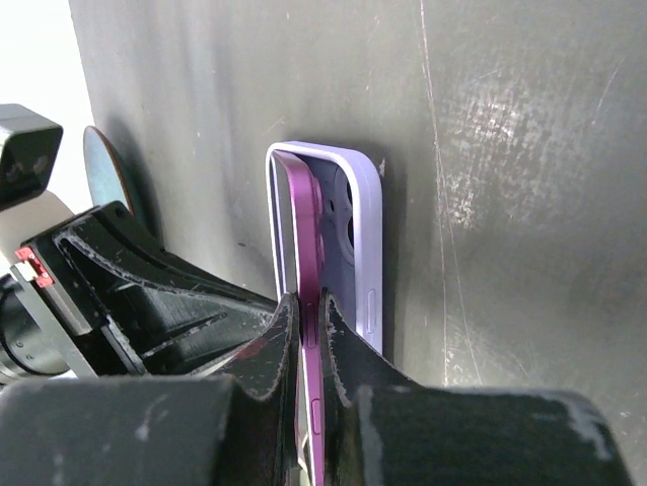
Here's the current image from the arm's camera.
[request] How much distance separates the camera from point column 165, row 361 in inches?
[reply] 8.7
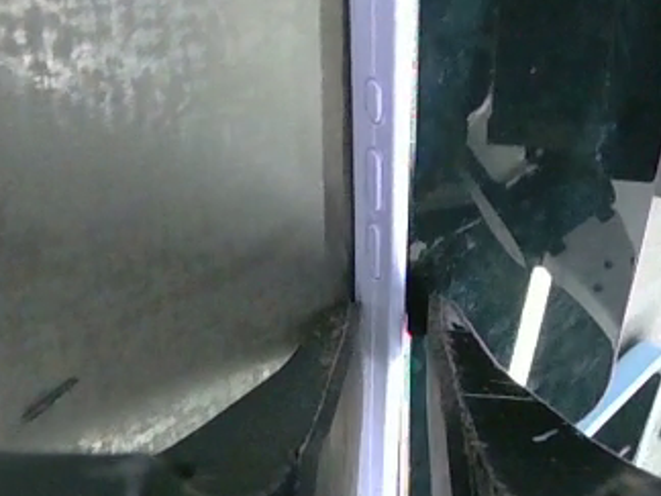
[request] How much distance separates the camera from point column 109, row 33 in inches?
[reply] 3.6
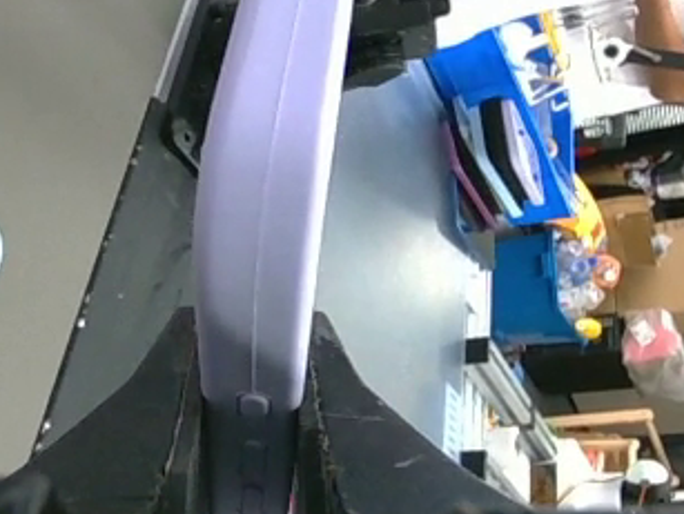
[request] How much distance separates the camera from point column 433, row 388 in inches?
[reply] 32.6
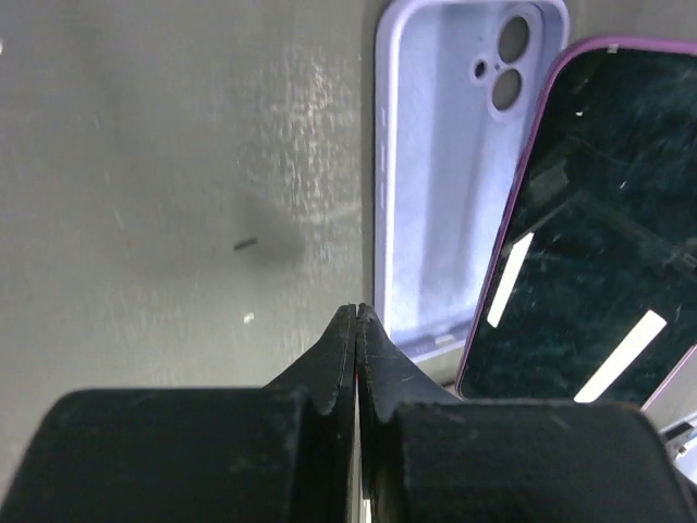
[request] How much distance separates the camera from point column 52, row 37 in inches?
[reply] 4.0
